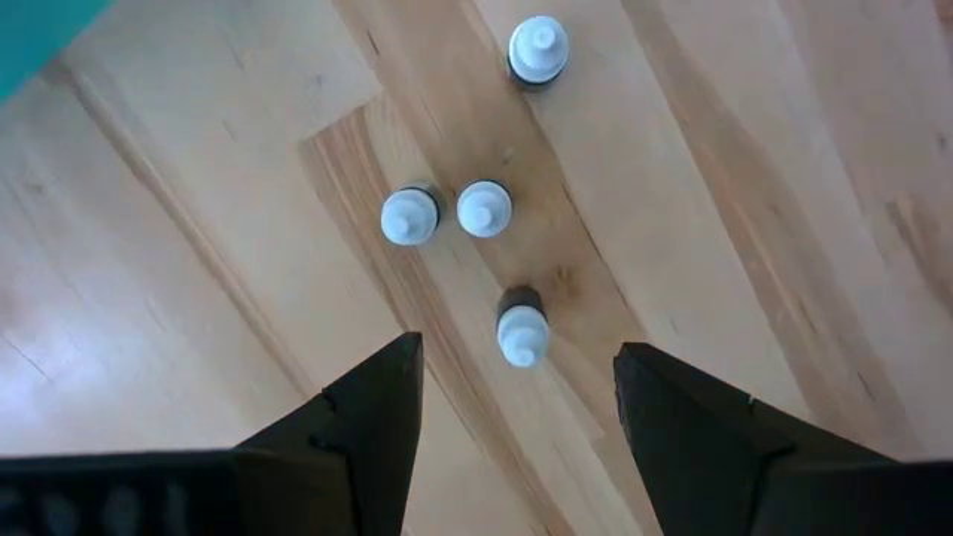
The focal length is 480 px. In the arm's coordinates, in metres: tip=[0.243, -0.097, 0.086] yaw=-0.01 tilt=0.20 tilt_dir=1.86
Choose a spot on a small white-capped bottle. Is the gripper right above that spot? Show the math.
Small white-capped bottle: pixel (411, 207)
Where the gripper would land: (521, 302)
Error right in the picture ≈ -0.033 m
Error up in the picture ≈ 0.033 m
Picture right, in the arm's axes = (cos(yaw), sin(yaw)) = (cos(-0.01), sin(-0.01)) = (1.000, -0.010)
Picture up, in the arm's axes = (-sin(yaw), cos(yaw)) = (0.010, 1.000)
Move = error right × picture right + error up × picture up = -0.033 × (1.000, -0.010) + 0.033 × (0.010, 1.000) = (-0.033, 0.033) m
Goal = tip + move = (0.243, -0.097) + (-0.033, 0.033) = (0.210, -0.064) m
Distance to move = √((-0.033)² + 0.033²) = 0.047 m
Lined up (within 0.02 m)? 0.047 ≥ 0.02, so no
